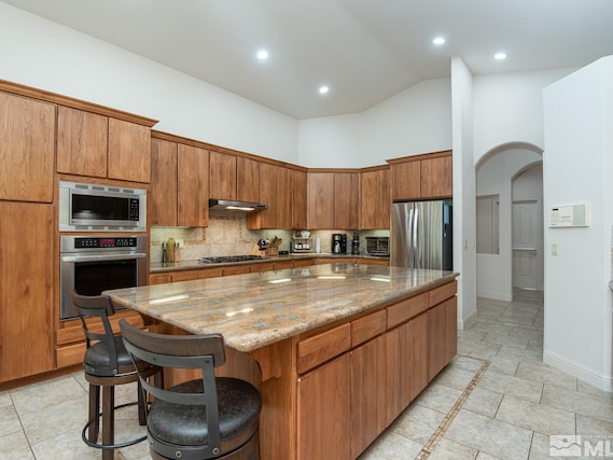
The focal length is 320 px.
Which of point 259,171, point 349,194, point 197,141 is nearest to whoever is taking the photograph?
point 197,141

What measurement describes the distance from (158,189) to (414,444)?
3500 millimetres

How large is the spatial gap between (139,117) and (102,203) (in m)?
0.97

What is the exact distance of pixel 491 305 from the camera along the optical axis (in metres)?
5.87

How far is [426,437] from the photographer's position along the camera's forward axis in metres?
2.11

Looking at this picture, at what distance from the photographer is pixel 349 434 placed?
1.68m

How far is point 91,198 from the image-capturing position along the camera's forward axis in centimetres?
300

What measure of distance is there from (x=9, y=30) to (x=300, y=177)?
4041 mm

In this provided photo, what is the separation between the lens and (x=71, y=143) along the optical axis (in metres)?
2.89

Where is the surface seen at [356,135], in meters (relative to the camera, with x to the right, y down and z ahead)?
(0.95, -1.84, 6.34)

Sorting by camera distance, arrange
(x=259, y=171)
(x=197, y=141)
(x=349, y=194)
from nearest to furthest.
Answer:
(x=197, y=141)
(x=259, y=171)
(x=349, y=194)

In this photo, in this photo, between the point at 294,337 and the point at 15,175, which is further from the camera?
the point at 15,175

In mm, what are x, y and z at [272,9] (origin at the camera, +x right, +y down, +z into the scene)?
(-371, -2347, 3431)

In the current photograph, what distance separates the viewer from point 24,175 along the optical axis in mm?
2638

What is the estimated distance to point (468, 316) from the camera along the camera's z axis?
15.8 feet

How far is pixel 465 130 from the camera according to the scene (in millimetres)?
4691

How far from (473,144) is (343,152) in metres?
2.24

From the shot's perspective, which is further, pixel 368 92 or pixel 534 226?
pixel 534 226

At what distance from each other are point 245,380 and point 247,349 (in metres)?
0.58

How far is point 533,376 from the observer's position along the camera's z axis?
307 cm

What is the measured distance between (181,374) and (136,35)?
3.63 m

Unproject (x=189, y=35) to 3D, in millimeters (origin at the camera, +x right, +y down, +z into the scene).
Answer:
(-1354, -2241, 3674)

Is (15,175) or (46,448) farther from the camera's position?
(15,175)
